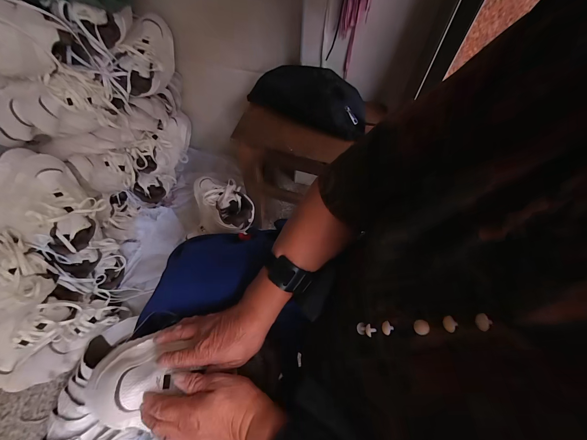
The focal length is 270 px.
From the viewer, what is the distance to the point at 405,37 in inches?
21.15

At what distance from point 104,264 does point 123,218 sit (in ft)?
0.555

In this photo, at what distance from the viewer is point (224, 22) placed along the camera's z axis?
0.737 metres

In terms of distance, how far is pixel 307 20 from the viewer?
54.6cm

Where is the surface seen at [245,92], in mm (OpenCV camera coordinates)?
(-149, -395, 838)

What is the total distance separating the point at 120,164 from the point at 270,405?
2.408 ft

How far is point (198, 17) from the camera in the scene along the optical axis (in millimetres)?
718

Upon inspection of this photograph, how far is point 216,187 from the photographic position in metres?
0.796

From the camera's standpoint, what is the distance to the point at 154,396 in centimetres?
31.9

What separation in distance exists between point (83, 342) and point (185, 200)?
1.634ft

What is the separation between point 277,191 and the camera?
73.3 centimetres

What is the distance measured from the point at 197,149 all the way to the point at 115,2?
1.896 ft

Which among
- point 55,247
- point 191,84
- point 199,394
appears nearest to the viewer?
point 199,394

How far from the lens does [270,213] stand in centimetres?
97.8

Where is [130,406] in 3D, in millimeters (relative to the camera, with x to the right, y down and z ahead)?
(-198, 228, 330)

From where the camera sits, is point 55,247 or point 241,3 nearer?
point 55,247

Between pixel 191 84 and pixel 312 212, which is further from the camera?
pixel 191 84

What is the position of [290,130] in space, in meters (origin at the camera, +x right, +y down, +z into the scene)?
(-0.007, -0.196, 0.594)

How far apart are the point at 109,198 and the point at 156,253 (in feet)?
0.690

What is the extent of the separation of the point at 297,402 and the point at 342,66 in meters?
0.651

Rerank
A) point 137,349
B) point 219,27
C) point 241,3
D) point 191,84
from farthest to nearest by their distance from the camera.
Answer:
point 191,84, point 219,27, point 241,3, point 137,349

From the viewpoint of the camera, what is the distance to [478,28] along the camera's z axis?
1.644ft
